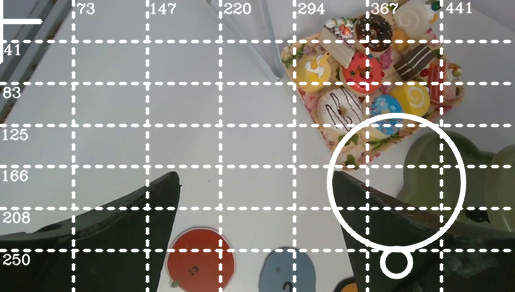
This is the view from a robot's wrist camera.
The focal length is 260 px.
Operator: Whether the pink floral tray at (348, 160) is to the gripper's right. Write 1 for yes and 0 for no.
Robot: 1
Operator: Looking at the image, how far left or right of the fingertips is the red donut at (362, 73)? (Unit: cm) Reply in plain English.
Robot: The left/right gap between the gripper fingers and the red donut at (362, 73) measures 16.1 centimetres right.
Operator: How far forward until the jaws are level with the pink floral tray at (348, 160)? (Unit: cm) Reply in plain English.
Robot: In the gripper's forward direction, the gap from the tips to the pink floral tray at (348, 160) measures 15.8 centimetres.
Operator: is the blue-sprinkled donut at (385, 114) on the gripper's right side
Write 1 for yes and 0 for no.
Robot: 1
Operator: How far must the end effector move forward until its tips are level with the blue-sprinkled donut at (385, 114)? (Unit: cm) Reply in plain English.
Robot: The forward offset of the blue-sprinkled donut at (385, 114) from the gripper's fingertips along the gripper's axis is 21.2 centimetres.
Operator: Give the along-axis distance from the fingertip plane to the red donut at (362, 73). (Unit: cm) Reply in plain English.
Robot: Ignoring sideways offset, the red donut at (362, 73) is ahead of the fingertips along the gripper's pointing direction by 25.6 centimetres.
